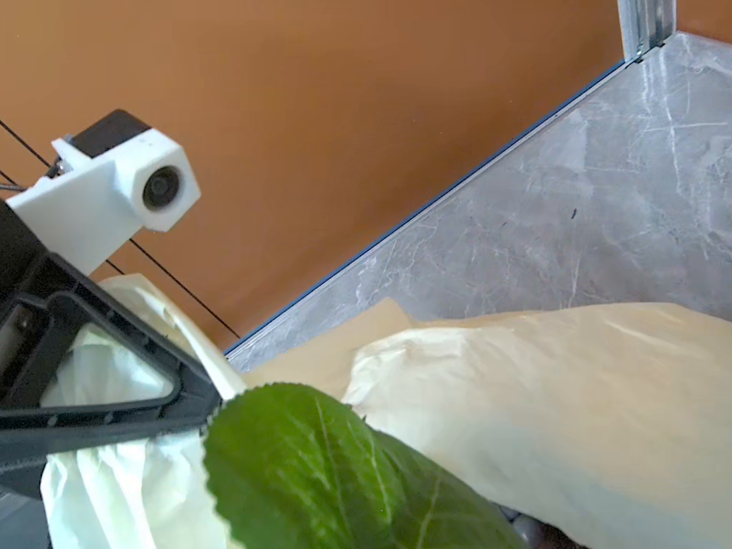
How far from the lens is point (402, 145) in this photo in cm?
56.0

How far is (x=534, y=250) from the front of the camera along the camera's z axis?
1.468ft

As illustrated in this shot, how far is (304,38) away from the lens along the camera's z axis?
1.519 feet

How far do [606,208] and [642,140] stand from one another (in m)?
0.086

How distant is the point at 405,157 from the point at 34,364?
1.541 feet

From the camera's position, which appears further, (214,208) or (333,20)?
(214,208)

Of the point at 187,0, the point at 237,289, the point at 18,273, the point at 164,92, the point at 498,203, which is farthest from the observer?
the point at 237,289

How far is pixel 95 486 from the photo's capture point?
5.89 inches

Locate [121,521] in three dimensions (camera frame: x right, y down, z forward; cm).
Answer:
(-7.5, 7.1, 14.6)

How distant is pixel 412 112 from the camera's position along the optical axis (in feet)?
1.780

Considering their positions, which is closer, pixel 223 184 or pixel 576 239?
pixel 576 239

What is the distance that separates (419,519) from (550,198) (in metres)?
0.448

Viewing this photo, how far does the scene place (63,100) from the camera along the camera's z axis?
42.2 centimetres

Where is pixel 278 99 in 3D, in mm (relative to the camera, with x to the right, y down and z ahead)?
(-89, -167, 485)

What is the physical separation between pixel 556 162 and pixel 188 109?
376 mm

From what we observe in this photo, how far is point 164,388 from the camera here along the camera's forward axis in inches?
6.33

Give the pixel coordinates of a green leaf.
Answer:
(381,538)

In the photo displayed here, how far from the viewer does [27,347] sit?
0.159 meters
